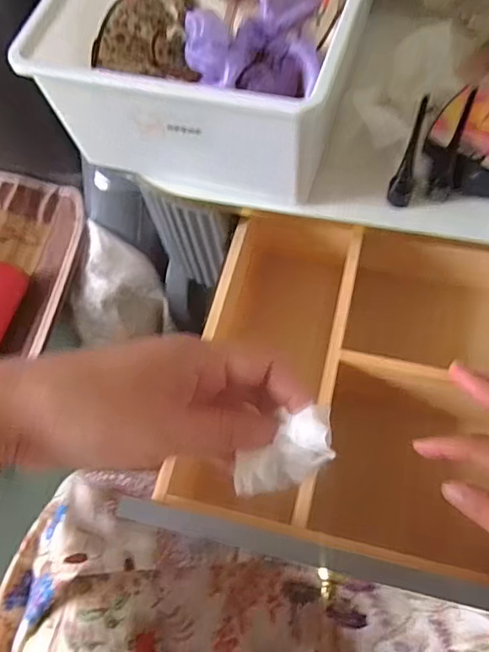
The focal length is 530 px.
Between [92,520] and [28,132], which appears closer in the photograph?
[92,520]

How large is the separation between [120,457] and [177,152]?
0.793 ft

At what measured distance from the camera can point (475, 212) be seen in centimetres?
39.2

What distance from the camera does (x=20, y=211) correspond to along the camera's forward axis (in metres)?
0.632

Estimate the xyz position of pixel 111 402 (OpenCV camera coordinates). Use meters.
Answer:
(-0.054, 0.031, 0.218)

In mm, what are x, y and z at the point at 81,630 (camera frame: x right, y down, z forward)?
(-130, 243, 421)

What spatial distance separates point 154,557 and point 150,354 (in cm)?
29.3

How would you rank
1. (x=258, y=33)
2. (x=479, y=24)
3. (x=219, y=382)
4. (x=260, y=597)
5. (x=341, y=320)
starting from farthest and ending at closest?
(x=260, y=597) → (x=479, y=24) → (x=341, y=320) → (x=258, y=33) → (x=219, y=382)

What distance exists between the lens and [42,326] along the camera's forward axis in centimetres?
56.5

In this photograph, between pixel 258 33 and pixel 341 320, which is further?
pixel 341 320

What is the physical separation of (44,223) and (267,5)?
392 mm

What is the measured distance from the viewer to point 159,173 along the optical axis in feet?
1.359

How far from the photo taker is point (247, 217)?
0.452 m

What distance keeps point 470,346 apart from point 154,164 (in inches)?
12.57

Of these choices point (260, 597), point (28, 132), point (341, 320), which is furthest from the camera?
point (28, 132)

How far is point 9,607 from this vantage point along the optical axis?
456 millimetres

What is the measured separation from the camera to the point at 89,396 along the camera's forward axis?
0.706ft

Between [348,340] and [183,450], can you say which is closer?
[183,450]

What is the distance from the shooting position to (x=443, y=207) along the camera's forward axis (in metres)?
0.395

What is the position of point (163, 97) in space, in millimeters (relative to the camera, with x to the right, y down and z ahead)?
(-51, -145, 338)

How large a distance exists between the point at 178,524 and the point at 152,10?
42.5 centimetres

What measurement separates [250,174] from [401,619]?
433 mm

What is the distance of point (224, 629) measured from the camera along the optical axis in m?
0.481
